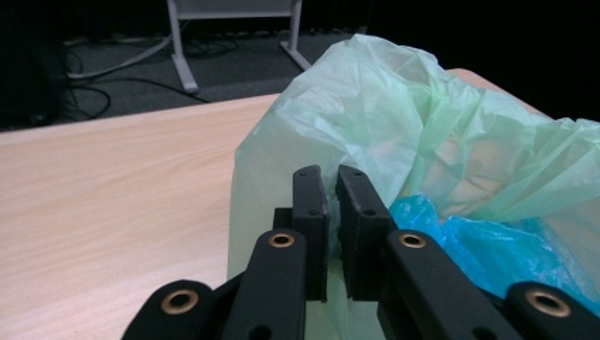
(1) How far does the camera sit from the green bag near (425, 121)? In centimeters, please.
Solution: 17.7 centimeters.
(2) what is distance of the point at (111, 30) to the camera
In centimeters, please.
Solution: 189.2 centimeters.
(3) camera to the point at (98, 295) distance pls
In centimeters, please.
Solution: 22.6 centimeters.
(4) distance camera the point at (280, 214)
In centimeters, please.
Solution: 8.9 centimeters.
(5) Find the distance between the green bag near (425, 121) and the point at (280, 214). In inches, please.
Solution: 4.9 inches.
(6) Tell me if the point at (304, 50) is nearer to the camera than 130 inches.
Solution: Yes.
